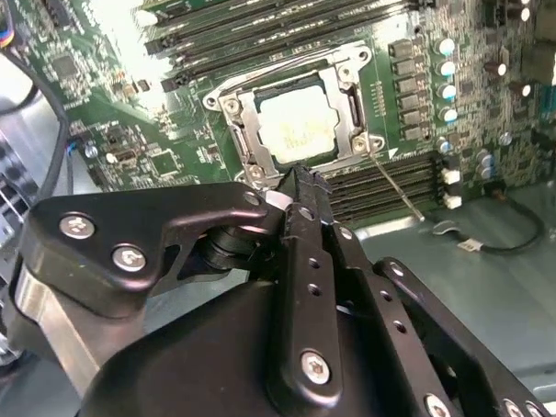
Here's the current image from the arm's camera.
What's the camera's distance to point (x=315, y=64)? I need it in cm. Tell me briefly. -> 21.0 centimetres or so.
Determine whether point (x=15, y=180) is positioned at a distance of less than 10 centimetres from the camera. -> Nope
Quick check: how far is point (x=8, y=252) from point (x=15, y=180)? I need it in cm. Tell me briefly. -> About 8.3 centimetres, straight-line.
